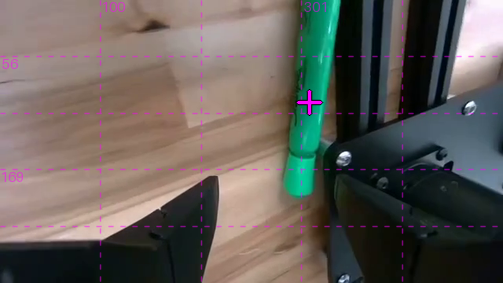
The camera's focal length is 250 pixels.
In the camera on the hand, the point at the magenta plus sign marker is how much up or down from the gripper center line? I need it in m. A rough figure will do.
0.03 metres up
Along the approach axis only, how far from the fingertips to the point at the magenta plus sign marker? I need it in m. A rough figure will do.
0.03 metres
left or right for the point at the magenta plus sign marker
right
